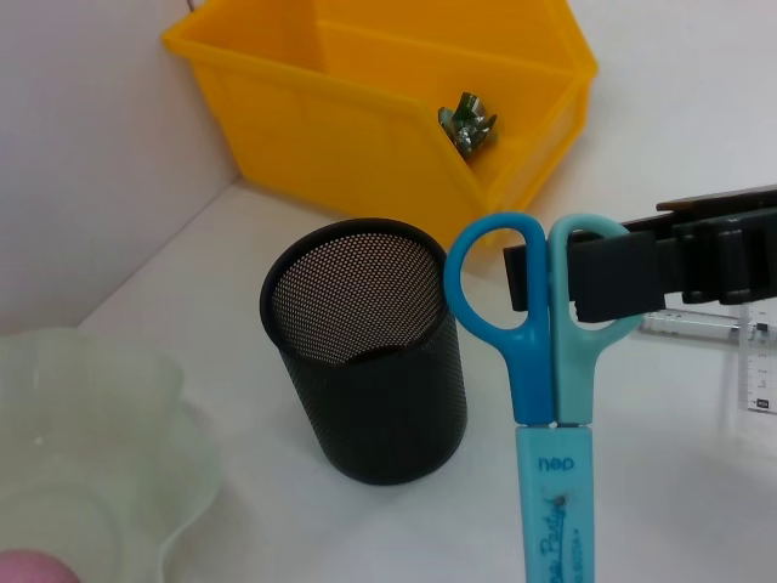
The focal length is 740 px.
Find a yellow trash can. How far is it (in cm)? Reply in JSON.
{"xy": [324, 91], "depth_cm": 39.2}
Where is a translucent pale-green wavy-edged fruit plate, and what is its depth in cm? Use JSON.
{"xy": [109, 470], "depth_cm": 38.3}
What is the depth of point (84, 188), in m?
0.431
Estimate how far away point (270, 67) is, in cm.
40.2
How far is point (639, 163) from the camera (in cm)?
47.5
